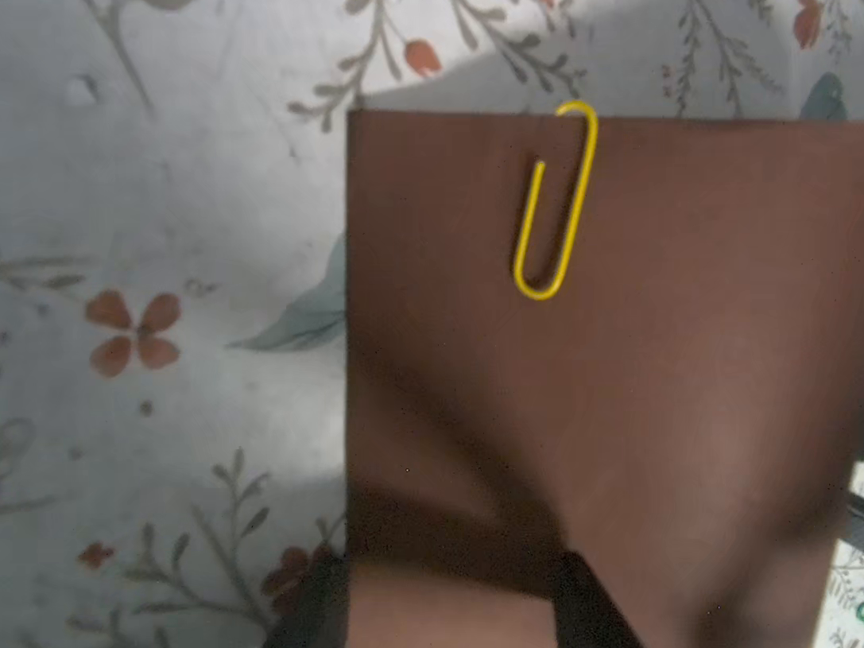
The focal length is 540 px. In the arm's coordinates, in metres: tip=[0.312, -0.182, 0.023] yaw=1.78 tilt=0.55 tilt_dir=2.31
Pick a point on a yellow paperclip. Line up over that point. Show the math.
Yellow paperclip: pixel (569, 106)
Spot straight below the gripper: (433, 562)
Gap right in the image ~ 0.032 m
Gap up in the image ~ 0.077 m
Image right, in the arm's axes = (cos(yaw), sin(yaw)) = (cos(1.78), sin(1.78)) = (-0.208, 0.978)
Image up, in the arm's axes = (-sin(yaw), cos(yaw)) = (-0.978, -0.208)
Move = gap right * image right + gap up * image up = 0.032 * (-0.208, 0.978) + 0.077 * (-0.978, -0.208) = (-0.082, 0.015) m
Target = tip + move = (0.312, -0.182) + (-0.082, 0.015) = (0.230, -0.167) m
Length of the move = sqrt((-0.082)**2 + 0.015**2) = 0.083 m
Lined up before the move (within 0.02 m)? 0.083 >= 0.02, so no
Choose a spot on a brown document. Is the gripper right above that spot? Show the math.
Brown document: pixel (495, 434)
Spot straight below the gripper: (433, 562)
Gap right in the image ~ 0.012 m
Gap up in the image ~ 0.022 m
Image right, in the arm's axes = (cos(yaw), sin(yaw)) = (cos(1.78), sin(1.78)) = (-0.208, 0.978)
Image up, in the arm's axes = (-sin(yaw), cos(yaw)) = (-0.978, -0.208)
Move = gap right * image right + gap up * image up = 0.012 * (-0.208, 0.978) + 0.022 * (-0.978, -0.208) = (-0.024, 0.007) m
Target = tip + move = (0.312, -0.182) + (-0.024, 0.007) = (0.288, -0.175) m
Length of the move = sqrt((-0.024)**2 + 0.007**2) = 0.025 m
Lined up (within 0.02 m)? 0.025 >= 0.02, so no
